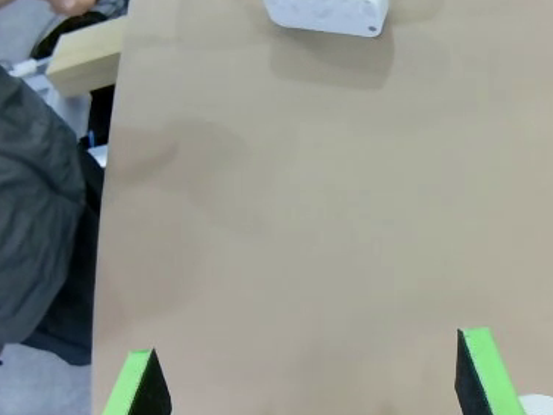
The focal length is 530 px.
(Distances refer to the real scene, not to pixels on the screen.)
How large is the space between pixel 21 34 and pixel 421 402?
238.7cm

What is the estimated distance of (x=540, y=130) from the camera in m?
0.50

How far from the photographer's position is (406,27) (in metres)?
0.59

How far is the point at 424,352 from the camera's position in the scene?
0.45 m

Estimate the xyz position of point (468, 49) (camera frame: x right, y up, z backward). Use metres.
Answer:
(0.215, 0.179, -0.559)

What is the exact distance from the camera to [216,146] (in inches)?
22.80

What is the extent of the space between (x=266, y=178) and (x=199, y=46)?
21.2 centimetres

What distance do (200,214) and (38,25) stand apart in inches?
81.99

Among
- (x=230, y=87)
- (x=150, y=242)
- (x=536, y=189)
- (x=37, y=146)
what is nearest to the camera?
(x=536, y=189)

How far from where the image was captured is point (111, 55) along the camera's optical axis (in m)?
1.58

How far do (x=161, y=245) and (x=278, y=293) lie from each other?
5.42 inches

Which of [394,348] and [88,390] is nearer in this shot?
[394,348]

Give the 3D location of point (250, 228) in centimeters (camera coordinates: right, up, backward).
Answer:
(-2.6, -2.1, -53.4)

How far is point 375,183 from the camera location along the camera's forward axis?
52.3cm

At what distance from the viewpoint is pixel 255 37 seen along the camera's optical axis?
62.8cm

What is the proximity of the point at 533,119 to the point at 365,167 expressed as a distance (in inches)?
7.35

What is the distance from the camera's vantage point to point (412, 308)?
0.47 m

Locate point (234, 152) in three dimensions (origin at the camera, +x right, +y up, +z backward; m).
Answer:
(-0.045, 0.059, -0.571)

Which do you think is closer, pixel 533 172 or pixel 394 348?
pixel 394 348

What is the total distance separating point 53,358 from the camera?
154.5 cm

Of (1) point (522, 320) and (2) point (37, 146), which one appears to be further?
(2) point (37, 146)

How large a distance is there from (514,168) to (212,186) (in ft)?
1.02

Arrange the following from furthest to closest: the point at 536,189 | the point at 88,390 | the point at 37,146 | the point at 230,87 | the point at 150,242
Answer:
the point at 88,390, the point at 37,146, the point at 230,87, the point at 150,242, the point at 536,189
